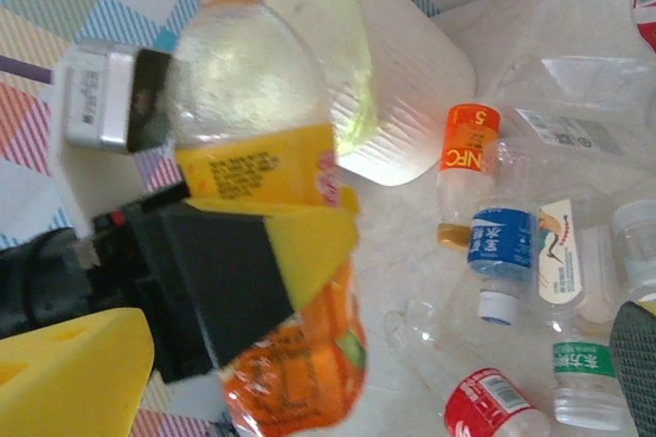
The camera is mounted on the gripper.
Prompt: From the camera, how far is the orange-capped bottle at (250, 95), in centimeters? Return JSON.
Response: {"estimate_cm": 17.8}

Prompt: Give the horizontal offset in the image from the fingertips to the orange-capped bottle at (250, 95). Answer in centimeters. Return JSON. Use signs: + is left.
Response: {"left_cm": 4.9}

